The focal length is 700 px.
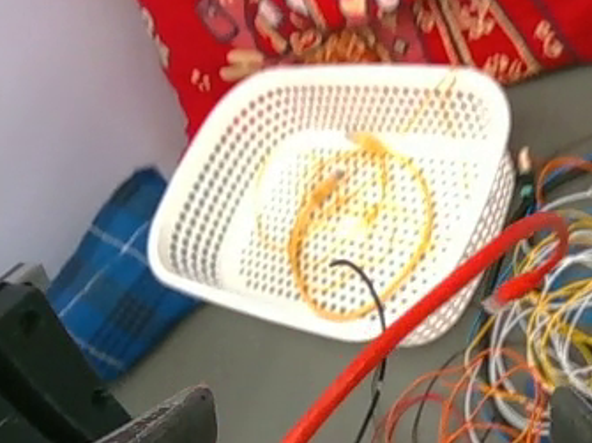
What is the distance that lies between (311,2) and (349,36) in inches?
2.03

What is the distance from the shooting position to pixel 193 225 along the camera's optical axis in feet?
2.434

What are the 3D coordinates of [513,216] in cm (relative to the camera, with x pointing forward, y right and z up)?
(55.4, 17.8, 0.5)

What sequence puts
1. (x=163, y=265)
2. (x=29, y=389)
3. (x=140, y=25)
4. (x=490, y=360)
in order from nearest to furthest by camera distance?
1. (x=29, y=389)
2. (x=490, y=360)
3. (x=163, y=265)
4. (x=140, y=25)

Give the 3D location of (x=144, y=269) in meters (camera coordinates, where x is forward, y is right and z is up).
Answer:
(0.746, -0.155, -0.051)

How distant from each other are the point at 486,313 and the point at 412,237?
10.7cm

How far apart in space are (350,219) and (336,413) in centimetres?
19.0

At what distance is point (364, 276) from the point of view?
0.615m

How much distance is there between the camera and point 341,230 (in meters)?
0.670

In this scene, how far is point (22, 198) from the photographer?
84.6 cm

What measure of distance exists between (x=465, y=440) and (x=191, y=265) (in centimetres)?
34.2

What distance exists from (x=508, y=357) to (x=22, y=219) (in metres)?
0.591

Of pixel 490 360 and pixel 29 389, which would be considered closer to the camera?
pixel 29 389

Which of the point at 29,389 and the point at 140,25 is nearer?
the point at 29,389

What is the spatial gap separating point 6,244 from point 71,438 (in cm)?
67.8

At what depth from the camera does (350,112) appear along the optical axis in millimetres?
713

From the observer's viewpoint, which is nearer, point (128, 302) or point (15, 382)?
point (15, 382)

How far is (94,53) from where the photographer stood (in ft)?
2.902

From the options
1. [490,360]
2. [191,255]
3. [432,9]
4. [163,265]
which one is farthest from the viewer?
[191,255]

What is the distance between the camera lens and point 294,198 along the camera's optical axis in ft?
2.424

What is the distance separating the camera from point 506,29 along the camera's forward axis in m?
0.597

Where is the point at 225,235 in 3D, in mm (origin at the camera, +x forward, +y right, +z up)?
(761, -73, -17)

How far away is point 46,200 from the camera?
34.14 inches
